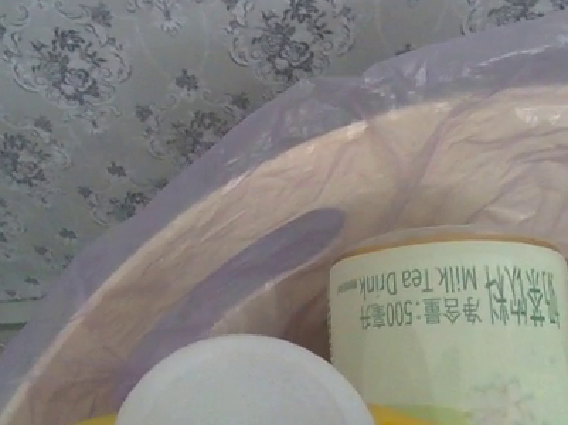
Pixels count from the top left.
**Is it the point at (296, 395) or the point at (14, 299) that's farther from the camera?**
The point at (14, 299).

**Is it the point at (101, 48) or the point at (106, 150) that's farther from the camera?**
The point at (106, 150).

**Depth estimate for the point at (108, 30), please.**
268 millimetres.

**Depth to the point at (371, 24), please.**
281 millimetres.

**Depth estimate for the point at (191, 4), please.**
262 millimetres.

